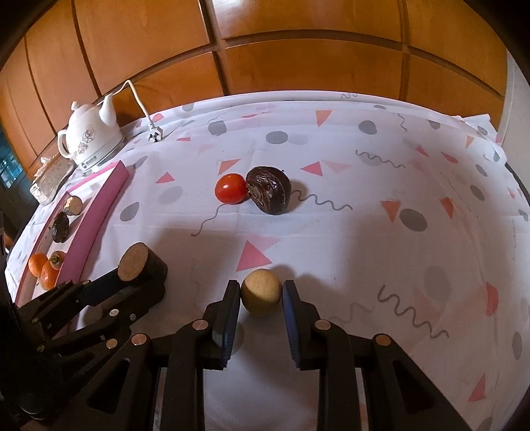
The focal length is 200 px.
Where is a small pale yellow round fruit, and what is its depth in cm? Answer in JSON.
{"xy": [261, 292], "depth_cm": 10.9}
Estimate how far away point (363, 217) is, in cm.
16.1
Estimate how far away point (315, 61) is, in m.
0.28
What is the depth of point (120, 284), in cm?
12.8
